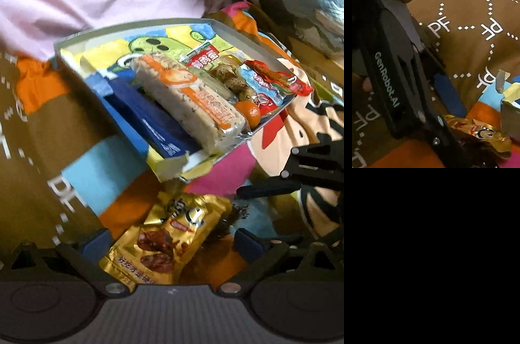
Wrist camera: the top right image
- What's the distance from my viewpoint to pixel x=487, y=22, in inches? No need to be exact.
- Close to 11 in.
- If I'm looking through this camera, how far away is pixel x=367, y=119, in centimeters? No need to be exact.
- Roughly 23 cm.
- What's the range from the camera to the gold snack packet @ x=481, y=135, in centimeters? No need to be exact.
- Estimated at 18 cm.
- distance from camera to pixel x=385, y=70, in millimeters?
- I'd say 126 mm.
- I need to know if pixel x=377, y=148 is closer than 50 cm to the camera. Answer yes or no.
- yes
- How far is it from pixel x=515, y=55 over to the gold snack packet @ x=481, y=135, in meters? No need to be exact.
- Approximately 0.17 m.
